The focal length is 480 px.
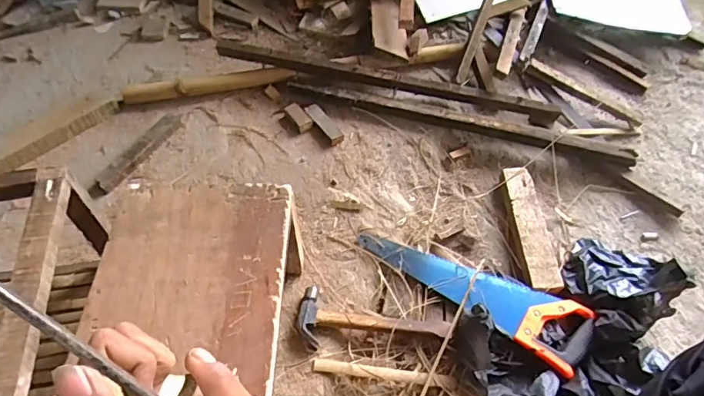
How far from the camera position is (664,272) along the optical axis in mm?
745

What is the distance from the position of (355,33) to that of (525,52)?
15.53 inches

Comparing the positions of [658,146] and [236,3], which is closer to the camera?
[658,146]

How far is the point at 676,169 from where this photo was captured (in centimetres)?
102.2

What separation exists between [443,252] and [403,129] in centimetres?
28.6

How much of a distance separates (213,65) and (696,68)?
120.5 cm

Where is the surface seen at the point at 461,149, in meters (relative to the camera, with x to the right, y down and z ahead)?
(0.235, -0.103, 1.031)

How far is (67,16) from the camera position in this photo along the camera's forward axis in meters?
1.24

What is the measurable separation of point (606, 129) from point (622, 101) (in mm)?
106

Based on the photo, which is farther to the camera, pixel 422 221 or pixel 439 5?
pixel 439 5

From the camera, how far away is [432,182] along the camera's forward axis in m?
0.98

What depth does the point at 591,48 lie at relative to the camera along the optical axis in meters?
1.20

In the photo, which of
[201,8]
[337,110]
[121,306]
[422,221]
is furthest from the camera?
[201,8]

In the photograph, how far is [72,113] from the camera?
1018 millimetres

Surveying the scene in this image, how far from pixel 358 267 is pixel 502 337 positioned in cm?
26.3

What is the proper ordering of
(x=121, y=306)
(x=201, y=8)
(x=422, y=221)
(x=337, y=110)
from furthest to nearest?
(x=201, y=8) → (x=337, y=110) → (x=422, y=221) → (x=121, y=306)

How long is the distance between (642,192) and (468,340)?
0.50 metres

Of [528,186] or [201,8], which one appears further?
[201,8]

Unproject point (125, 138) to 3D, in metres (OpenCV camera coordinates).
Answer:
(-0.468, -0.123, 1.010)

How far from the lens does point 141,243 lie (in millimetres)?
615

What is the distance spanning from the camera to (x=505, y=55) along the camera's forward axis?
3.470 ft

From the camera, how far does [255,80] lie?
107.3 cm

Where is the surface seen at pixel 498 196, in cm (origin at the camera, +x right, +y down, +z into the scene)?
(29.4, -0.2, 95.6)
